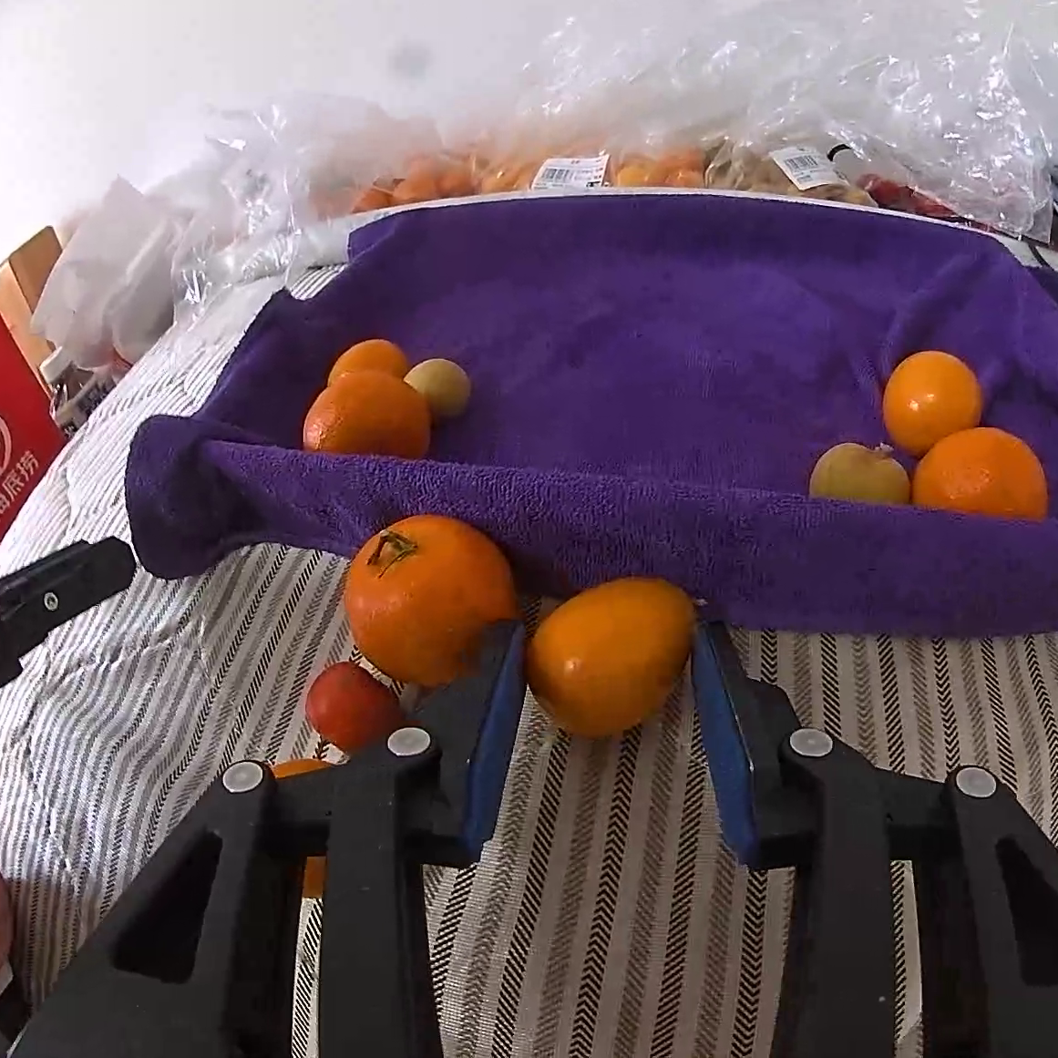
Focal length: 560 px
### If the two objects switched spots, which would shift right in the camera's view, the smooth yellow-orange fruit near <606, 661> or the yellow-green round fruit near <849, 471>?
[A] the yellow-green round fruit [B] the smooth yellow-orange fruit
[B] the smooth yellow-orange fruit

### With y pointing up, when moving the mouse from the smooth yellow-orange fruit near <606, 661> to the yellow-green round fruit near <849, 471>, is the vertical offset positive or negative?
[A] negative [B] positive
[B] positive

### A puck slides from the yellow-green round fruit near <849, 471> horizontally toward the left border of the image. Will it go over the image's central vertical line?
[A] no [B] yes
[B] yes

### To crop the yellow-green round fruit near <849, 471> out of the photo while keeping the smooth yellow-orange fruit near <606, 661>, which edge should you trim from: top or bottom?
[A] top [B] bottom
[A] top

